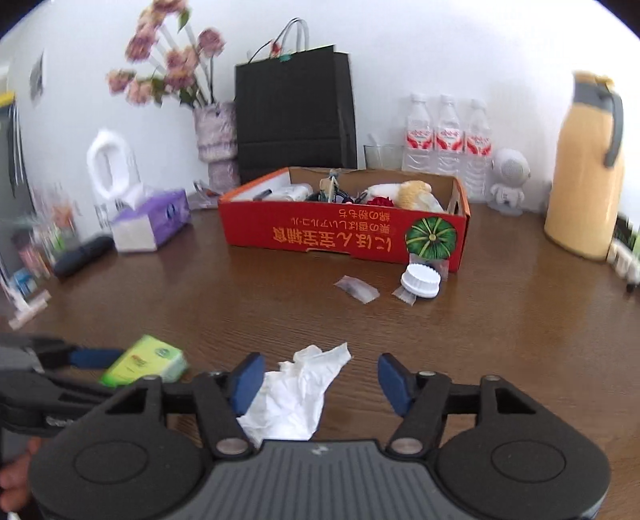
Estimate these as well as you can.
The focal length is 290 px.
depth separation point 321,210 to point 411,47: 11.5 centimetres
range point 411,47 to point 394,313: 58.5 centimetres
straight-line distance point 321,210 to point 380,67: 44.5 centimetres
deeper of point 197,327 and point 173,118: point 173,118
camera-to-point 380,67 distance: 50.9 centimetres
